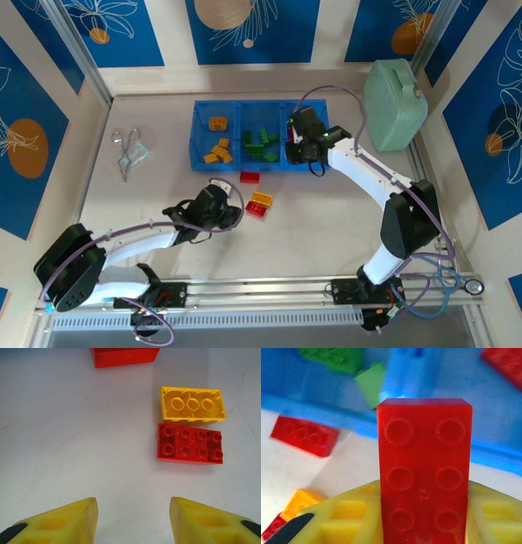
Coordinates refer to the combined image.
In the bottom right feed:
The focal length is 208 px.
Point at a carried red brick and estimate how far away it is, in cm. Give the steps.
Position in the image: (424, 464)
Endpoints: (380, 470), (468, 470)
Apparent span = 468 - 380 = 88 px
Physical span ~ 3.1 cm
Distance = focal length * physical span / apparent span = 208 * 3.1 / 88 = 7.3 cm
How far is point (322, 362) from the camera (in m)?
0.212
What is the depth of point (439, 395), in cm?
23.2
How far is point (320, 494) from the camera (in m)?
0.233
